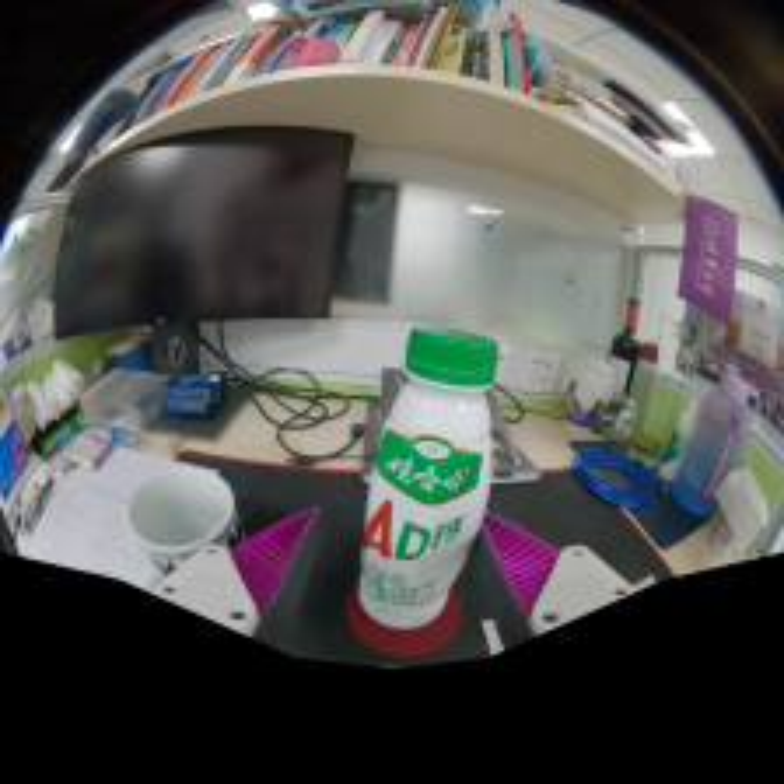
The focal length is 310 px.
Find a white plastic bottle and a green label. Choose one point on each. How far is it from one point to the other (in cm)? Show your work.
White plastic bottle: pixel (428, 495), depth ≈ 11.4 cm
Green label: pixel (428, 470), depth ≈ 11.3 cm
Gap in the image plane ≈ 1.1 cm
Depth gap = 11.4 - 11.3 = 0.1 cm
Total distance = √(gap in the image plane² + depth gap²) = √(1.1² + 0.1²) = 1.1 cm
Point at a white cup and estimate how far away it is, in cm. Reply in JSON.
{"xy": [173, 516], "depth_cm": 16.5}
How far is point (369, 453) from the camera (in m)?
0.39
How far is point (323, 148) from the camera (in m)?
0.35
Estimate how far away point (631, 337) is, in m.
0.49
